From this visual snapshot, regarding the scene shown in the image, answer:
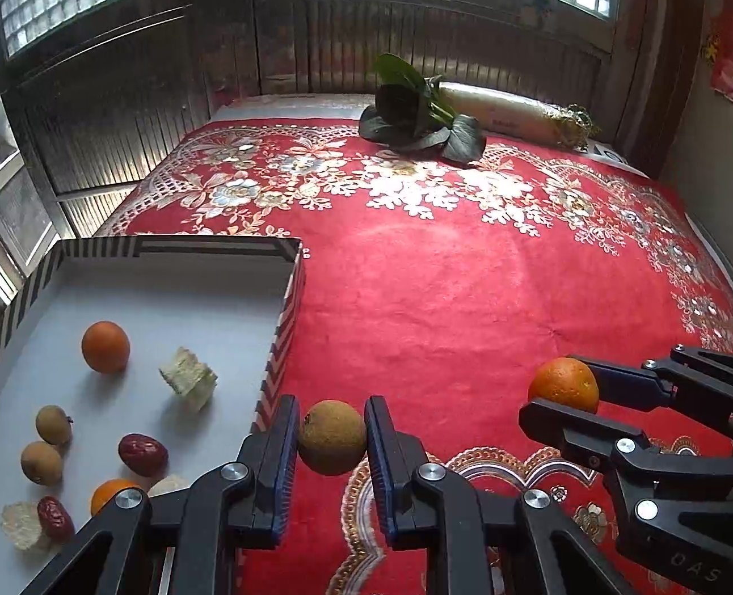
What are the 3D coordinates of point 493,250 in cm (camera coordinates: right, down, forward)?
(10.8, -4.1, 28.3)

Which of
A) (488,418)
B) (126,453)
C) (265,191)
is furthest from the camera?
(265,191)

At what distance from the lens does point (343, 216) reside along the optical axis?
0.974ft

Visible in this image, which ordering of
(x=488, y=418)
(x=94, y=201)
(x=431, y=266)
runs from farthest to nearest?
(x=94, y=201), (x=431, y=266), (x=488, y=418)

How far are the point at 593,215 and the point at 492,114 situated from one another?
0.221 m

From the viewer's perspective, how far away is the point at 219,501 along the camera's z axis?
0.203 feet

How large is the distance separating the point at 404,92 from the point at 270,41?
0.364 meters

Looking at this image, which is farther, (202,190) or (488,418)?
(202,190)

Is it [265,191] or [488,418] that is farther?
[265,191]

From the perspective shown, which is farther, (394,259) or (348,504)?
(394,259)

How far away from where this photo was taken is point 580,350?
0.219 meters

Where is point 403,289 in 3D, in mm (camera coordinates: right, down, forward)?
(26, -6, 243)

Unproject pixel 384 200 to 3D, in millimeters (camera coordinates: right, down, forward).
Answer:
(18, -91, 320)

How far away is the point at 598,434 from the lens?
0.100m

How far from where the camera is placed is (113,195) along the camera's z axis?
2.580ft

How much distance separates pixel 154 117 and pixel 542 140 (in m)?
0.806

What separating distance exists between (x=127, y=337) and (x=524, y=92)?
2.548 feet

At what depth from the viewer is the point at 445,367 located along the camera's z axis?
202 mm

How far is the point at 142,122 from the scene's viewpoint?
635 millimetres

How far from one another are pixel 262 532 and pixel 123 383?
0.547ft

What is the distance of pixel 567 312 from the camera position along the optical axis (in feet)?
0.795

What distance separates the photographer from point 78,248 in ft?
0.712

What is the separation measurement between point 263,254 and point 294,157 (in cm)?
20.1
